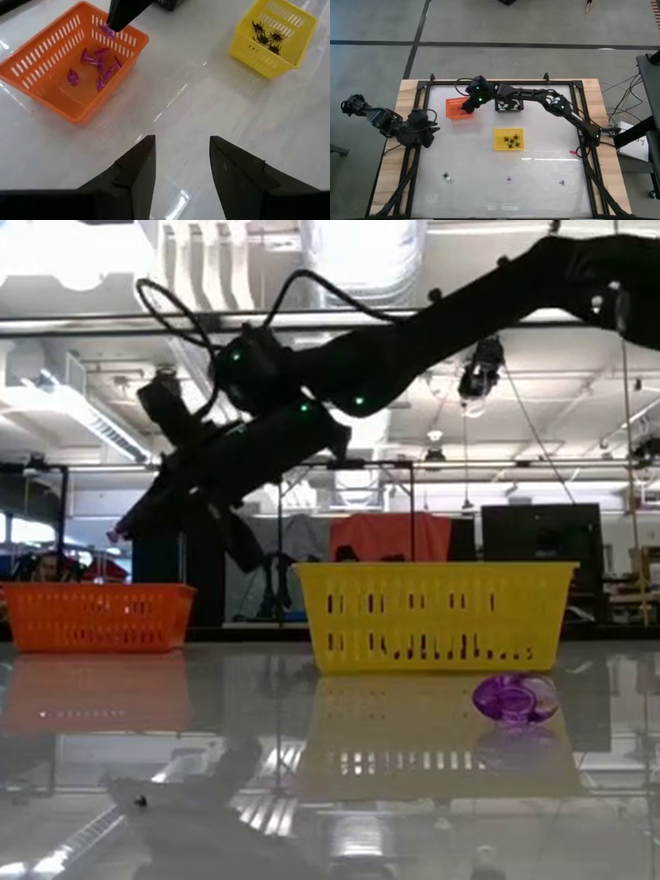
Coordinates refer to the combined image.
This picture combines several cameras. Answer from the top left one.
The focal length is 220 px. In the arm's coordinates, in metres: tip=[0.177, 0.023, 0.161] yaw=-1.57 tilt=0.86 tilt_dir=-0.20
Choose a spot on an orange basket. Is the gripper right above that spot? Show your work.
Orange basket: at (48, 72)
Going straight down, the gripper lands at: (142, 189)
Error right in the image ~ -0.136 m
Error up in the image ~ 0.147 m
Image right, in the arm's axes = (cos(yaw), sin(yaw)) = (cos(-1.57), sin(-1.57)) = (0.001, -1.000)
Image up, in the arm's axes = (-sin(yaw), cos(yaw)) = (1.000, 0.001)
Move = error right * image right + error up * image up = -0.136 * (0.001, -1.000) + 0.147 * (1.000, 0.001) = (0.147, 0.136) m
Target = tip + move = (0.177, 0.023) + (0.147, 0.136) = (0.324, 0.159) m
Length of the move = sqrt(0.147**2 + 0.136**2) = 0.200 m
Lined up (within 0.02 m)? 0.200 >= 0.02, so no
